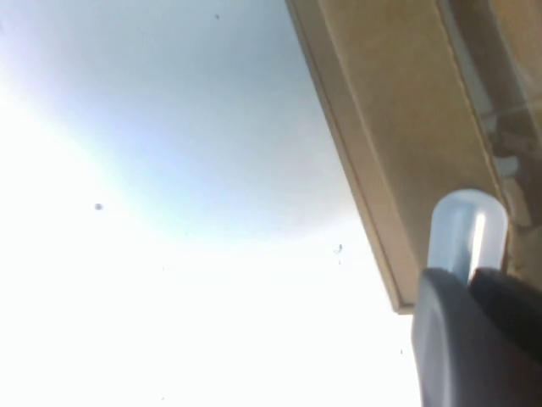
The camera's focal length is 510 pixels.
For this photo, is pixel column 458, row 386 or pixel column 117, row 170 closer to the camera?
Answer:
pixel column 458, row 386
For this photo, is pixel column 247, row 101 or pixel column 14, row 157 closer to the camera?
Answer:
pixel column 14, row 157
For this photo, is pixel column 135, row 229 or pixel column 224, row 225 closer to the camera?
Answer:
pixel column 135, row 229
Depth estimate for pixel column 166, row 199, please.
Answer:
28.3 cm
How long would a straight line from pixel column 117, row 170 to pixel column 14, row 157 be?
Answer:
4.9 cm
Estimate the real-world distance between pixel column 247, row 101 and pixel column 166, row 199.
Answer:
10.0 cm
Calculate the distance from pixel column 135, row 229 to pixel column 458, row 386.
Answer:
21.8 cm
